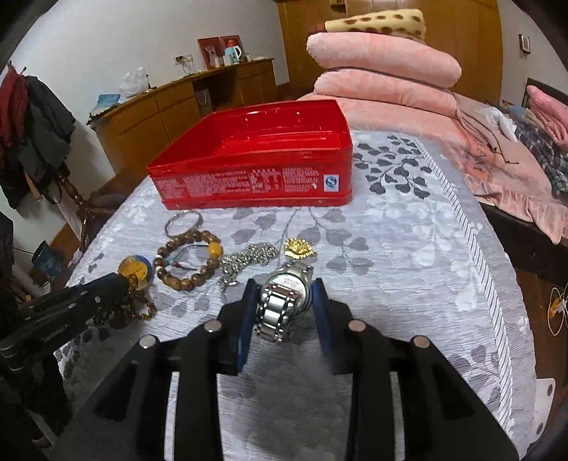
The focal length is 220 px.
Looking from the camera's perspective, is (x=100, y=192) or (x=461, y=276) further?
(x=100, y=192)

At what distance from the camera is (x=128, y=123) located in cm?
106.9

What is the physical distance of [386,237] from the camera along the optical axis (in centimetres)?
19.0

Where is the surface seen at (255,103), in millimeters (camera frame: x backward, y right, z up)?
(-2169, -318, 1444)

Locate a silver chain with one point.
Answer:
(248,260)

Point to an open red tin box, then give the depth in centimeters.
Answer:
(255, 159), 20.1 centimeters

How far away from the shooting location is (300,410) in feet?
0.334

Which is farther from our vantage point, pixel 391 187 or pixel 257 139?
pixel 257 139

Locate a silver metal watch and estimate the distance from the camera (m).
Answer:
(284,301), 0.110 m

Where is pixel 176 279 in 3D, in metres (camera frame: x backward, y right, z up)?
(-0.178, -0.097, -0.044)

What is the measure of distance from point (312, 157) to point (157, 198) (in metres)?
0.245

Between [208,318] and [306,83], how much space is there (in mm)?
4092

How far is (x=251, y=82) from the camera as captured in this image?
78.47 inches

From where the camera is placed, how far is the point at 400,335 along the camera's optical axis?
0.127 m

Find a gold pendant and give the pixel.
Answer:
(298, 248)

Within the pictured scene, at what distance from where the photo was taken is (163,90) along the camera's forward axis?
120.2 centimetres

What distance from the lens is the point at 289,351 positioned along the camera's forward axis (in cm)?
13.3

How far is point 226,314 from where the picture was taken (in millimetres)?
85

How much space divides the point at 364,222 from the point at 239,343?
0.173 metres

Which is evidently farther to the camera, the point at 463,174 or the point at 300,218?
the point at 463,174

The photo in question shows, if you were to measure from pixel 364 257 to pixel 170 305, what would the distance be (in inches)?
6.92
